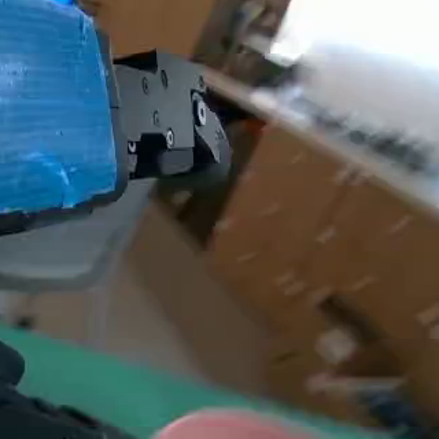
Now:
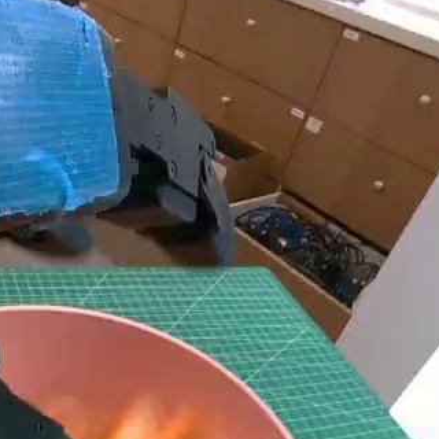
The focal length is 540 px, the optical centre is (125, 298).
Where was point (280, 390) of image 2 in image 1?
out of view
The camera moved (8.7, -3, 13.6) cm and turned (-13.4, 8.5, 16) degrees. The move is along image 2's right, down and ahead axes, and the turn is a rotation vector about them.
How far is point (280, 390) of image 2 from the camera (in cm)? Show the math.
Match in image 1: out of view, so can't triangulate
Estimated depth: about 41.0 cm
